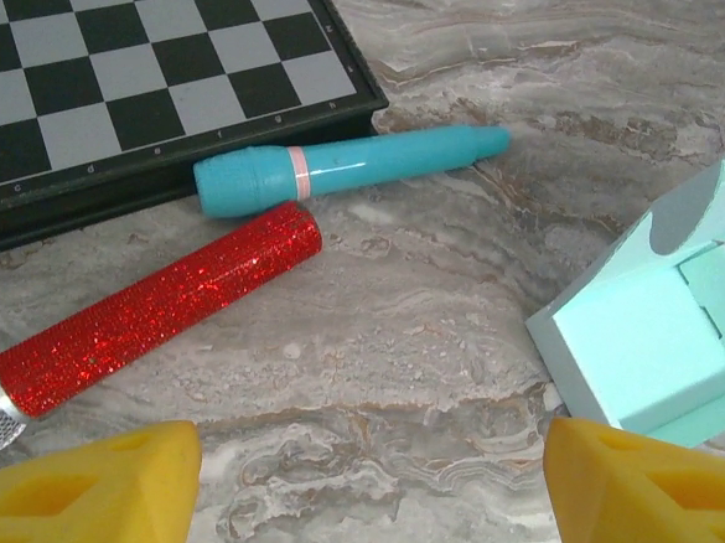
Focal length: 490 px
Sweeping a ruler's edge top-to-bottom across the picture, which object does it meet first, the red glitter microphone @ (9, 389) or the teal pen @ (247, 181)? the teal pen
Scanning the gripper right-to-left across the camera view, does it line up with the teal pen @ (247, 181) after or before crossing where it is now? after
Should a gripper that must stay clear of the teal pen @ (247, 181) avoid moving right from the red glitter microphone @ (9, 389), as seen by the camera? yes
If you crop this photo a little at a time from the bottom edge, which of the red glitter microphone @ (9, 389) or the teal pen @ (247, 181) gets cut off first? the red glitter microphone
